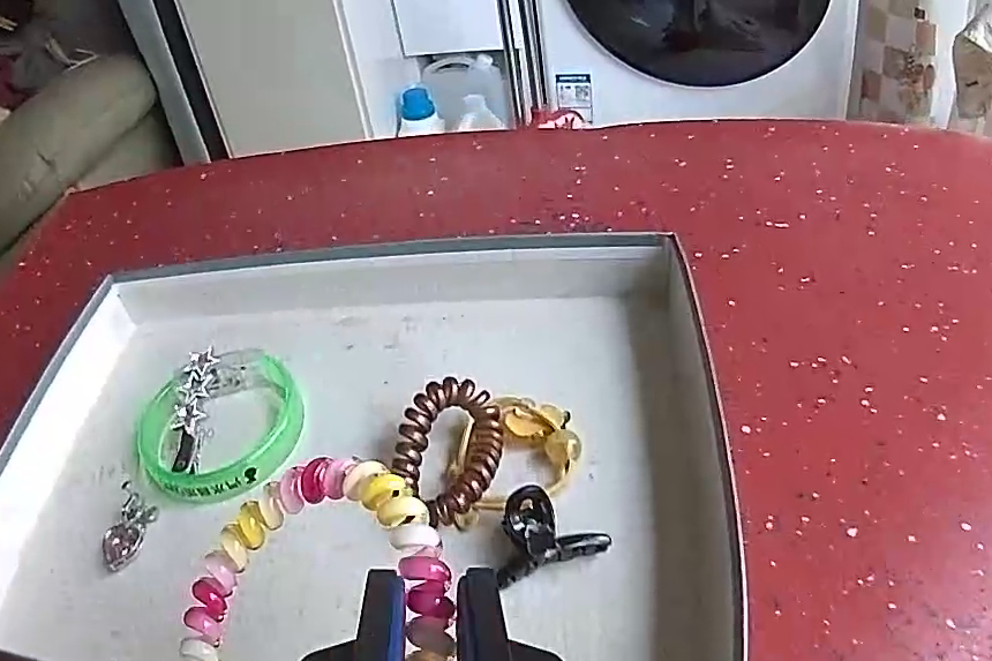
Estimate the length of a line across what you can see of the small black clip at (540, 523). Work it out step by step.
Actual span ≈ 2.7 cm
Edges: (527, 485), (555, 562)
Apparent span = √((555 - 527)² + (562 - 485)²) = 82 px
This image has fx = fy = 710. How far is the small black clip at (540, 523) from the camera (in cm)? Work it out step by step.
Depth = focal length × actual span / apparent span = 710 × 2.7 / 82 = 23.4 cm
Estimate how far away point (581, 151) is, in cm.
41.6
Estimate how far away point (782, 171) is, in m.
0.37
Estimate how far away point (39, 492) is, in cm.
29.5
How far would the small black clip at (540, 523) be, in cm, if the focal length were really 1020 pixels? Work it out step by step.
Depth = focal length × actual span / apparent span = 1020 × 2.7 / 82 = 33.6 cm
